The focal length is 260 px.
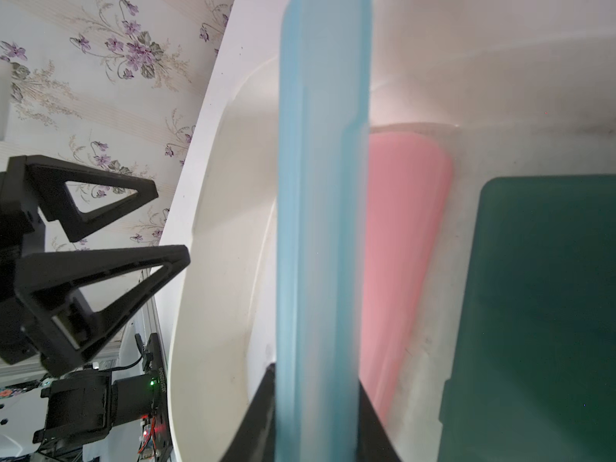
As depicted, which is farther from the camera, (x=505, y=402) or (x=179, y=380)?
(x=179, y=380)

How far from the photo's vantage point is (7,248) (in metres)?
0.146

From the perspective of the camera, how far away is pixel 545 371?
0.108m

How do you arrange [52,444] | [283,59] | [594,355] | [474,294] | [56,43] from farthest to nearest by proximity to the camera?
[56,43] > [52,444] > [474,294] > [594,355] > [283,59]

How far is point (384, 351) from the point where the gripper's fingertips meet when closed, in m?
0.081

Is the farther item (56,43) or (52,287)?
(56,43)

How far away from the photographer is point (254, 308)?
0.263m

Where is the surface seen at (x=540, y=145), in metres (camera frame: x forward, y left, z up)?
(0.117, -0.103, 0.036)

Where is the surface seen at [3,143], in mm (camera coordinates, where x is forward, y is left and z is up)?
(454, 552, 148)

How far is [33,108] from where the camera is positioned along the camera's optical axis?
44.8cm

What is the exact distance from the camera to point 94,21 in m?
0.428

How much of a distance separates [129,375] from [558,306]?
1.876 ft

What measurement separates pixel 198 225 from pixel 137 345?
407 millimetres

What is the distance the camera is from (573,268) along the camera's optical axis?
10.5 cm

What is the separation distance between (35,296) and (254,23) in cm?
38.4

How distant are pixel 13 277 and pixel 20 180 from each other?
67mm

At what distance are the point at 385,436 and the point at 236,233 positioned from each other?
19.8 cm

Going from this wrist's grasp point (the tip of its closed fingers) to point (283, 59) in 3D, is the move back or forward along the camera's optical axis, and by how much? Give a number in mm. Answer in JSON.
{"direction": "back", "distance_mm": 28}

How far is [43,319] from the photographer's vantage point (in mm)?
131

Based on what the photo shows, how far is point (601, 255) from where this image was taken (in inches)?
3.95

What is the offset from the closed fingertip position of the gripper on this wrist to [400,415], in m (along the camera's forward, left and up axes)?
(0.054, -0.050, -0.048)

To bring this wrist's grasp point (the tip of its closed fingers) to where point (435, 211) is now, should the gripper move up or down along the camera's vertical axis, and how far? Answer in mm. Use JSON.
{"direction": "up", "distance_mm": 61}

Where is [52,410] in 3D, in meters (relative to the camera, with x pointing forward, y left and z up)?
(0.335, 0.338, -0.221)

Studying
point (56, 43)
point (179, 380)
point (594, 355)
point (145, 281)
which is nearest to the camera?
point (594, 355)

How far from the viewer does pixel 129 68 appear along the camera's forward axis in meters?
0.476

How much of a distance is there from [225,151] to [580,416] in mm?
234

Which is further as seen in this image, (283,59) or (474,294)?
(474,294)
